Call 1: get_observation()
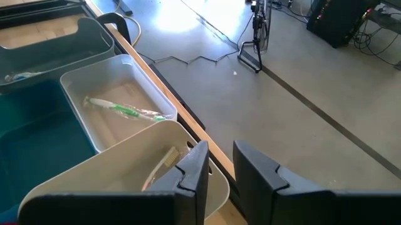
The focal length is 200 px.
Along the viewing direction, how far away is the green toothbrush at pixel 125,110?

Around 36.0 centimeters

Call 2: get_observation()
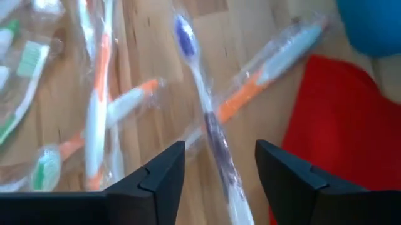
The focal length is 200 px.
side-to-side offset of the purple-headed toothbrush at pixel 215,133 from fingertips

0.3 centimeters to the left

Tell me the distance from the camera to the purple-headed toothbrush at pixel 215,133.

Around 14.4 centimeters

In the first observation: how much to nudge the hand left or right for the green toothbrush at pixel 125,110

15.2 centimeters to the left

